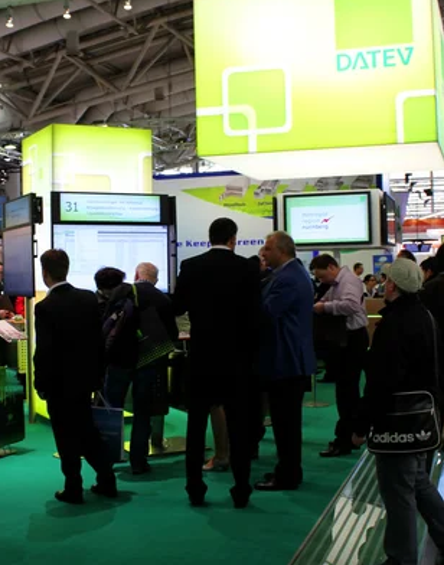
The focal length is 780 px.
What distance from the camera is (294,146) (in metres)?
5.31

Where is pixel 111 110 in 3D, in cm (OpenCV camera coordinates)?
(-251, -392, 1745)

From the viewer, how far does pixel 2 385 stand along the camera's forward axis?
548cm

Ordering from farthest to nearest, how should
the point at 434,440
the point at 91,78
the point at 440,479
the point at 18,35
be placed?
the point at 91,78, the point at 18,35, the point at 440,479, the point at 434,440

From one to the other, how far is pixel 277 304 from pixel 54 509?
1.64 metres

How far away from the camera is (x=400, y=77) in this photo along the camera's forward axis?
5.05 metres

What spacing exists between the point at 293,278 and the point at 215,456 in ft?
4.43

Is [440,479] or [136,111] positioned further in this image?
[136,111]

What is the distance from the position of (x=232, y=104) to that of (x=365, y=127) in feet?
3.04

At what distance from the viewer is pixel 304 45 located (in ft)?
17.3

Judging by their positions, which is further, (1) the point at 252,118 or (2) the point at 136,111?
(2) the point at 136,111

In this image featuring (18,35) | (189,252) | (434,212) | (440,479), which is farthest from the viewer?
(434,212)

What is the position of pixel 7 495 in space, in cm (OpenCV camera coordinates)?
(-121, 120, 438)

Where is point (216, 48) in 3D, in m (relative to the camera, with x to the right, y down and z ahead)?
(-0.04, -1.65, 5.43)

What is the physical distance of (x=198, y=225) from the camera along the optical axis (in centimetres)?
1041

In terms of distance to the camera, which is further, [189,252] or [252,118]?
[189,252]

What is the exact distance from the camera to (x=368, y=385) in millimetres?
2908

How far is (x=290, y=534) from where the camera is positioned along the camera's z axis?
12.4ft

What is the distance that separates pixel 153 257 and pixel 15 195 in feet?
54.2

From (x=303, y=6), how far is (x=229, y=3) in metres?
0.52

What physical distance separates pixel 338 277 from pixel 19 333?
7.47ft

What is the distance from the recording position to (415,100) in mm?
5027

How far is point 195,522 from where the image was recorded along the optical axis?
390cm
